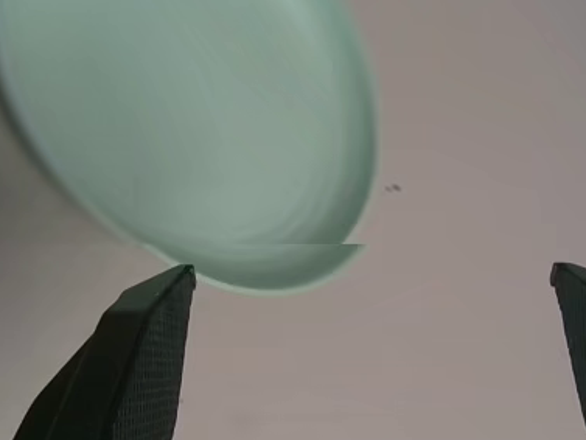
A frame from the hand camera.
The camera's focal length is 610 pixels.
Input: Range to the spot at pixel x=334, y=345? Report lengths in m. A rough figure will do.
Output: 0.29
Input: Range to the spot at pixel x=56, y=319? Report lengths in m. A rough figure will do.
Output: 0.21
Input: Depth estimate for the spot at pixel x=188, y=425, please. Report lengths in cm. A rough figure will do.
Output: 23
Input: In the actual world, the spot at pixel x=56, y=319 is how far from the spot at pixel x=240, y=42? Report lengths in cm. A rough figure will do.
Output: 14
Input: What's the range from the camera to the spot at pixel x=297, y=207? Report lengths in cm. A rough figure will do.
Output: 28
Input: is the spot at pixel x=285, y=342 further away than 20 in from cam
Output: No.
